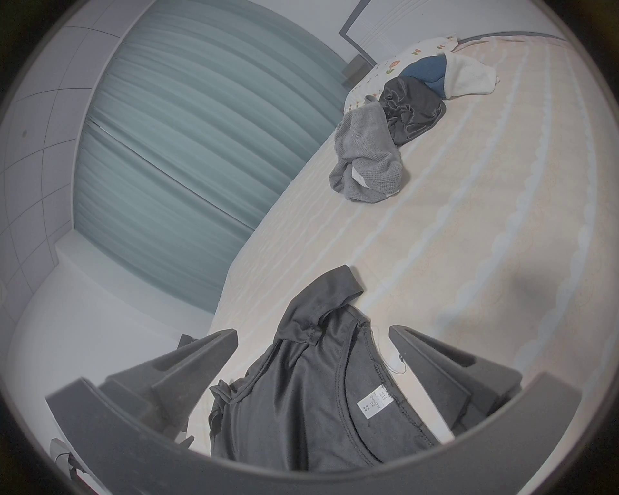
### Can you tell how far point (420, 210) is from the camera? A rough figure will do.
It's 194 mm away.

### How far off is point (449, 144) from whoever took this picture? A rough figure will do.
It's roughly 191 mm from the lens.

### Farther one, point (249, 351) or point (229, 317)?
Point (229, 317) is further.

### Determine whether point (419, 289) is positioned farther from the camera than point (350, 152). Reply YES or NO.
NO

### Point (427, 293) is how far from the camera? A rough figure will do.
Depth: 141 mm.

